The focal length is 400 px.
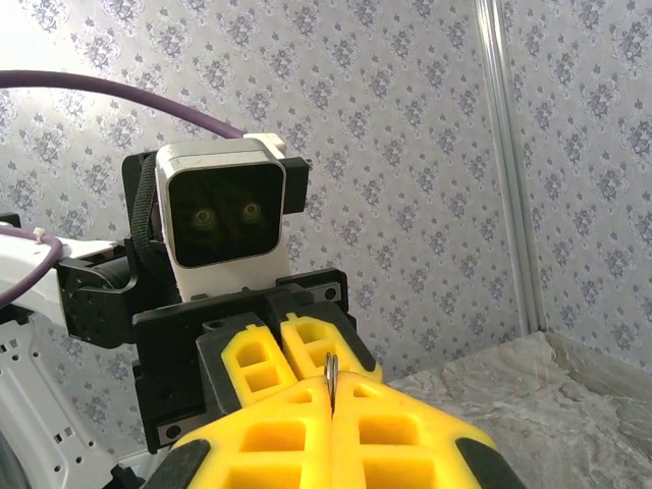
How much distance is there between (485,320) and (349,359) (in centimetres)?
79.9

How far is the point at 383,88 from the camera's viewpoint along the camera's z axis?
752mm

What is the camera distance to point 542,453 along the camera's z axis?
0.507m

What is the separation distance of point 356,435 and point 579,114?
75.2cm

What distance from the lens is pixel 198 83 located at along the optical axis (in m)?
0.680

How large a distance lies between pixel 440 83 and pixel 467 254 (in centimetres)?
34.7

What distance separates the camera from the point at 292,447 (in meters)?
0.073

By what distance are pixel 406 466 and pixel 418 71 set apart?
811mm

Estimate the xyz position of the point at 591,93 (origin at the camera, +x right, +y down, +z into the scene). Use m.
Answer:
(0.413, -0.238, 0.616)

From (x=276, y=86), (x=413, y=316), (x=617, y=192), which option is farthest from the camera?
(x=413, y=316)

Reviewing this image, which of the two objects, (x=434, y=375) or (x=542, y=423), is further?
(x=434, y=375)

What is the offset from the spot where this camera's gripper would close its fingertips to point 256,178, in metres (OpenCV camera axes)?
(-0.027, -0.060, 0.053)

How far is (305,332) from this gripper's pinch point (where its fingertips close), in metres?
0.059

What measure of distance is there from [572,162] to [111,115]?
2.580 ft

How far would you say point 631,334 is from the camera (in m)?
0.650

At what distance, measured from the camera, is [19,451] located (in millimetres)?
373

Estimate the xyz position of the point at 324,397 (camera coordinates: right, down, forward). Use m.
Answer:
(-0.001, 0.030, 0.079)

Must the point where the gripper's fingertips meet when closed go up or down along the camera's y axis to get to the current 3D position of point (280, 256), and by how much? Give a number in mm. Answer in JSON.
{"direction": "up", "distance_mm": 30}

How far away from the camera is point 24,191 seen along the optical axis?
0.641m

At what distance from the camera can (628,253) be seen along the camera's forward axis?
2.042 feet

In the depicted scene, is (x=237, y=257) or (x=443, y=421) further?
(x=237, y=257)

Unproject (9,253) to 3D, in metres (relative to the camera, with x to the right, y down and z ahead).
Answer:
(-0.251, 0.006, 0.311)

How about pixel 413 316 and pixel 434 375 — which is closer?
pixel 434 375

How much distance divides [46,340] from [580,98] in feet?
3.194

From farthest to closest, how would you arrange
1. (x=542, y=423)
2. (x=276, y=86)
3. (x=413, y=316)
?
(x=413, y=316), (x=276, y=86), (x=542, y=423)

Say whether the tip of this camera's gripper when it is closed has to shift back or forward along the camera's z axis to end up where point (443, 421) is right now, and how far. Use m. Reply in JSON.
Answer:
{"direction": "back", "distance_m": 0.025}

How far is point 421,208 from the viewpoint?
2.606 ft
